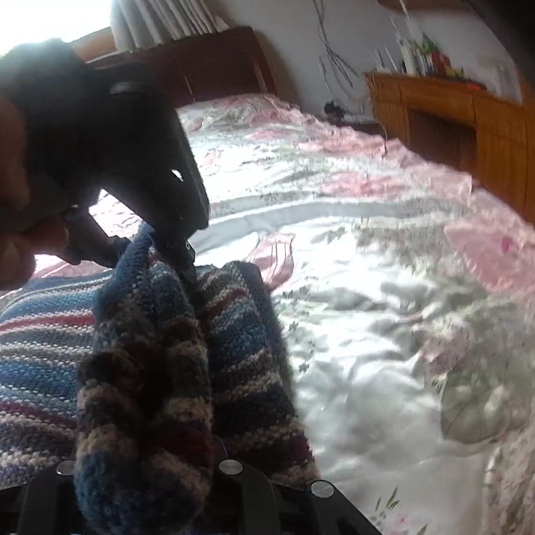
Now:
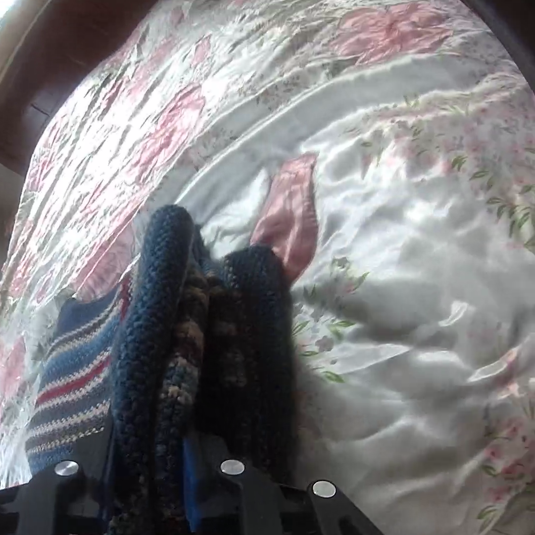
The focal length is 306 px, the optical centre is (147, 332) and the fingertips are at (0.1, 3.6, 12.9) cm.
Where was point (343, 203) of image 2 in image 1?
[313, 255]
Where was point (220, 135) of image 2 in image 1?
[224, 207]
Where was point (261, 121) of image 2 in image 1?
[259, 208]
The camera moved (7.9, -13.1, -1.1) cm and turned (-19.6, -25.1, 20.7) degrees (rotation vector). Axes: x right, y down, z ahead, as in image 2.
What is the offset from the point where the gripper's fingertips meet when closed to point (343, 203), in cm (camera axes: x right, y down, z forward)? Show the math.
Match in image 1: (313, 255)
Lens distortion: too large to triangulate
Depth by eye ~ 13.3 cm
Right of the camera ~ 10.9 cm
Down from the camera ~ -7.2 cm
Offset = (right, down, depth) - fingertips = (10.9, -7.2, 13.3) - (0.1, 3.6, 12.9) = (10.8, -10.8, 0.4) cm
Would closing now pinch that exact spot? no
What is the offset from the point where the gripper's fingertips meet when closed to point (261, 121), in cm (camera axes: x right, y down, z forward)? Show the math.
Match in image 1: (259, 208)
Lens distortion: large, but it has little effect on this depth
Without the rotation = (259, 208) rotated by (19.6, 25.1, -20.7) degrees = (405, -113)
Parallax in y = -113 - 121 = -234 px
Pixels from centre = -113 - 332 = -445 px
Depth = (focal length * move down - pixels from centre * move ahead) / parallax = (306 * (-13.1) - (-445) * (-1.1)) / (-234) = (-4008.6 - 489.5) / (-234) = -4498.1 / (-234) = 19.2 cm
Right of the camera ~ 9.3 cm
Down from the camera ~ -17.3 cm
Offset = (right, down, depth) - fingertips = (9.3, -17.3, 19.2) - (0.1, 3.6, 12.9) = (9.2, -20.9, 6.3) cm
Would closing now pinch that exact spot? no
